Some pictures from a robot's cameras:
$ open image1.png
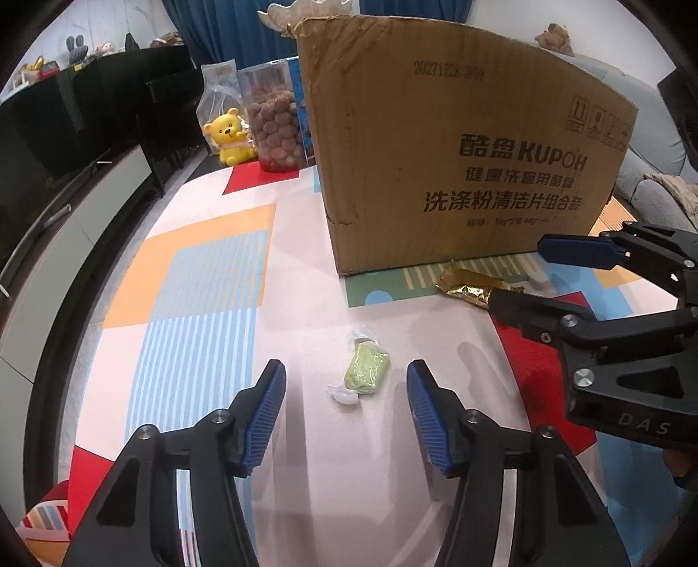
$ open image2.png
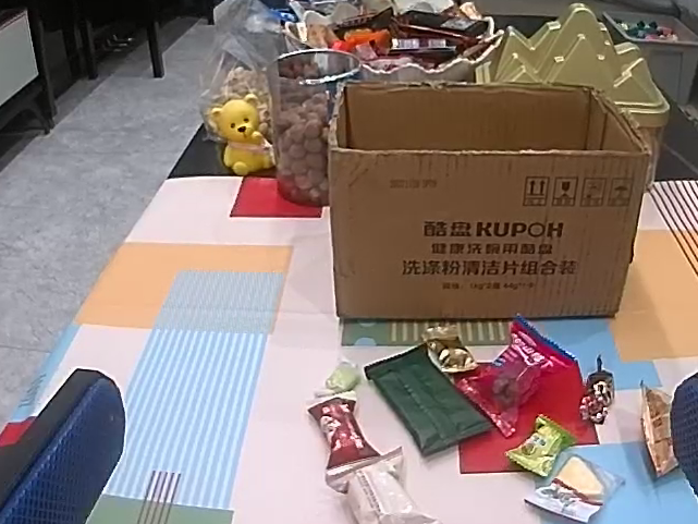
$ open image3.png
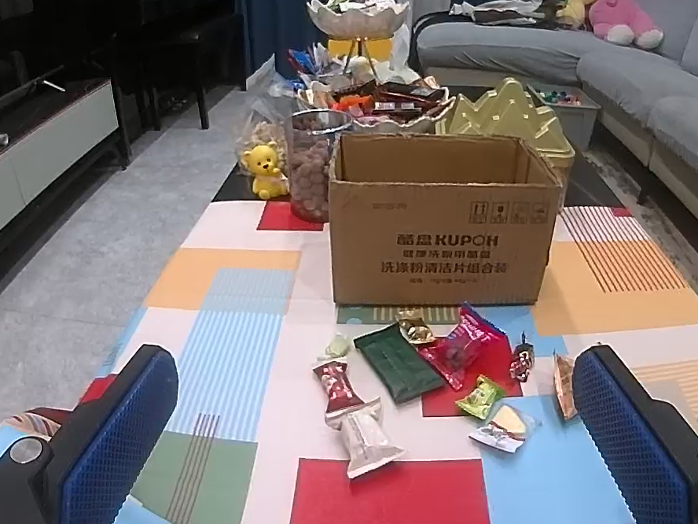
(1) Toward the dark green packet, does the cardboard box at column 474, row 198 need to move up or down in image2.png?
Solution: down
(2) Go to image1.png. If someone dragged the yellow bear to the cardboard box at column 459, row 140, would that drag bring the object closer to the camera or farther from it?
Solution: closer
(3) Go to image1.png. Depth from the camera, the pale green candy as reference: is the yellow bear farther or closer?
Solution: farther
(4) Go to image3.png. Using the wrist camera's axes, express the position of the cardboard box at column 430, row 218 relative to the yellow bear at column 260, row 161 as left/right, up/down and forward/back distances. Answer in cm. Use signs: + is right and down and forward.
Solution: +23.2, +8.4, -26.8
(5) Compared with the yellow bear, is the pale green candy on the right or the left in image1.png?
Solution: right
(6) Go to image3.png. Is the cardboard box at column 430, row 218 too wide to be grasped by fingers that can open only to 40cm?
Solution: no
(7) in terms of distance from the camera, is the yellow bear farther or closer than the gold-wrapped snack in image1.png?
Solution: farther
